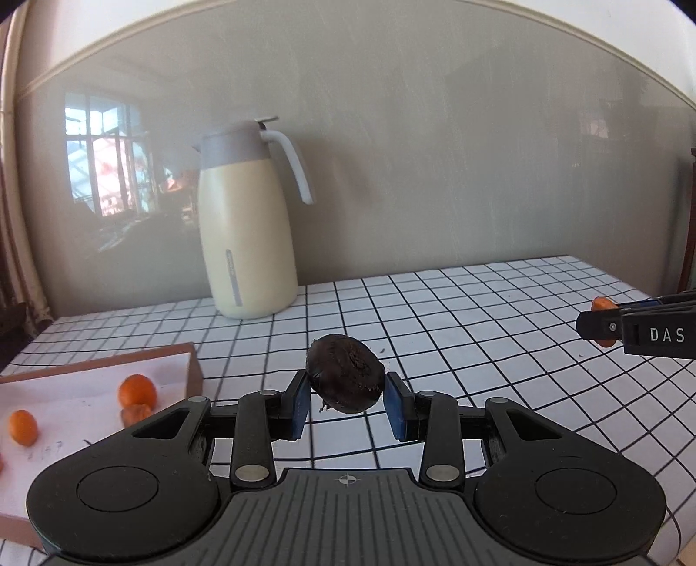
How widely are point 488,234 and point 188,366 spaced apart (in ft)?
1.856

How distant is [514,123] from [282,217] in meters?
0.484

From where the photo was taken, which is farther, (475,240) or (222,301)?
(475,240)

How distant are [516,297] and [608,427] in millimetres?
273

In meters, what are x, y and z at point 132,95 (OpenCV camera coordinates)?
(-0.398, -0.379, 0.412)

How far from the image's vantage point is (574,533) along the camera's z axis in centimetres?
3.5

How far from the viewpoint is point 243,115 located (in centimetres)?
46.5

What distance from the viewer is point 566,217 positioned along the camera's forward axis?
59.6 centimetres

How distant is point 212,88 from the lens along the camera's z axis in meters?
0.437

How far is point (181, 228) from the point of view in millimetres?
525

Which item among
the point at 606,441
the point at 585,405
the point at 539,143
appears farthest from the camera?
the point at 539,143

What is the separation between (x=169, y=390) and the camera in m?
0.299

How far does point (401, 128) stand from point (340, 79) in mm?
136

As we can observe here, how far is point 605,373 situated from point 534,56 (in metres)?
0.631

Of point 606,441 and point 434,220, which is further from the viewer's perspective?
point 434,220

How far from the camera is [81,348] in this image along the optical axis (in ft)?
1.277

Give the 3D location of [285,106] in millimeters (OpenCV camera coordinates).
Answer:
(-105, -325, 469)

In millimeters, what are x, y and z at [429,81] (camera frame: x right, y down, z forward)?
(144, -390, 473)

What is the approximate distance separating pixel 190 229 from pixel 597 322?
58.9 centimetres

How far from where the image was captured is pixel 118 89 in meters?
0.400

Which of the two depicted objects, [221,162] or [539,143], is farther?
[539,143]

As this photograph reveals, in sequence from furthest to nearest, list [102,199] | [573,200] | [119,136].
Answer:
[573,200] > [102,199] > [119,136]

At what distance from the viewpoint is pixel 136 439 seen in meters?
0.064
